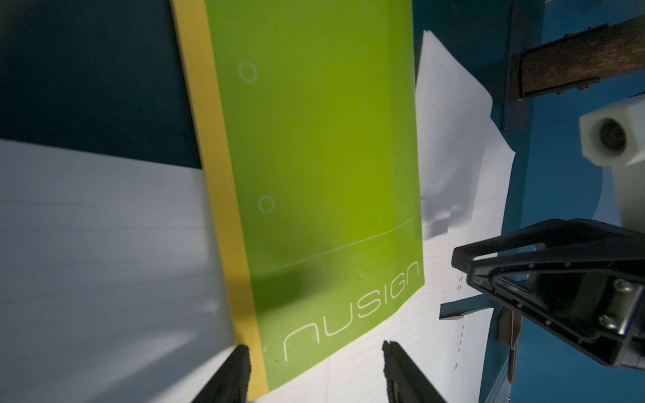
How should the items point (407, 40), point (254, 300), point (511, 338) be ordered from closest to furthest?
point (254, 300)
point (407, 40)
point (511, 338)

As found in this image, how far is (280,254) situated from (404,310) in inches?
5.45

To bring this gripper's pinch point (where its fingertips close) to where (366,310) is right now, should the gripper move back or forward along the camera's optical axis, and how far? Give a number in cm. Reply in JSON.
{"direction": "forward", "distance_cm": 5.0}

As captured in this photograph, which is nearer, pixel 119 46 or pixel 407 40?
pixel 119 46

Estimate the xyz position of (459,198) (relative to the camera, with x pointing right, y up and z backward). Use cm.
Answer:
(14.7, 1.3, -23.6)

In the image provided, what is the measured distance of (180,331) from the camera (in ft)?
0.285

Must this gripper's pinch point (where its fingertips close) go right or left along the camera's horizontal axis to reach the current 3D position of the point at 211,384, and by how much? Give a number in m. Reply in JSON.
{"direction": "left", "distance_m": 0.033}

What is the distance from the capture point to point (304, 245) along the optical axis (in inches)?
4.31

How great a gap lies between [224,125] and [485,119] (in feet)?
0.966

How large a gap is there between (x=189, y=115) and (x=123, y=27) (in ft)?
0.090

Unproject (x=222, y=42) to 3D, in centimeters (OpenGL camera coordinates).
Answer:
(-3.4, 5.7, -8.0)

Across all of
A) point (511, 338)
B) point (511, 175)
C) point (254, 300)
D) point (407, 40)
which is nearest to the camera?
point (254, 300)

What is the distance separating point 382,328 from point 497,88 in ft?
1.000

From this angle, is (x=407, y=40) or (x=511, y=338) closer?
(x=407, y=40)

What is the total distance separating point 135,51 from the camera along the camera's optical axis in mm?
72

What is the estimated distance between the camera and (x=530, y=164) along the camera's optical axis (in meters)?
0.445

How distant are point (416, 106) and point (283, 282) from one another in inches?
6.05

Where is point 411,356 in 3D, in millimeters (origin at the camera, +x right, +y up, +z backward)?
(85, -125, -208)

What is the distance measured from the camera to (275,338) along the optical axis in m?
0.106

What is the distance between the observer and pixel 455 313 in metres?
0.271

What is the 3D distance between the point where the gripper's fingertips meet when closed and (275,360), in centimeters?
2.9

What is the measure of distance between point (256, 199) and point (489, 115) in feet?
0.995

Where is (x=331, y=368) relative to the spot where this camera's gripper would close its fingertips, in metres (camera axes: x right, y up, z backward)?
(0.007, -0.042, -0.046)

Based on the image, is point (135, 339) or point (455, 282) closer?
point (135, 339)

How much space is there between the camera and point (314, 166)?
108mm

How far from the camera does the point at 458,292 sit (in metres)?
0.263

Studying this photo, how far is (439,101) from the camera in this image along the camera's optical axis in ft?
0.627
